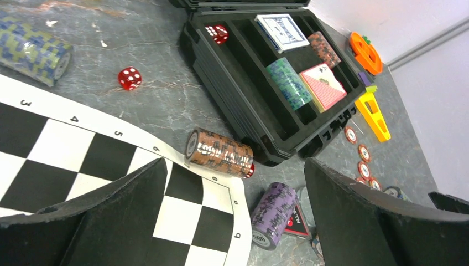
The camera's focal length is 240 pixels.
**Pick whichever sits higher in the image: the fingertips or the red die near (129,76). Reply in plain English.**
The red die near (129,76) is higher in the image.

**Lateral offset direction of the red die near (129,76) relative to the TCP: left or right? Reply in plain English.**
The answer is left.

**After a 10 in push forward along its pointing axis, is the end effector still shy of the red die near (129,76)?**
No

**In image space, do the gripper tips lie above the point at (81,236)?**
Yes.

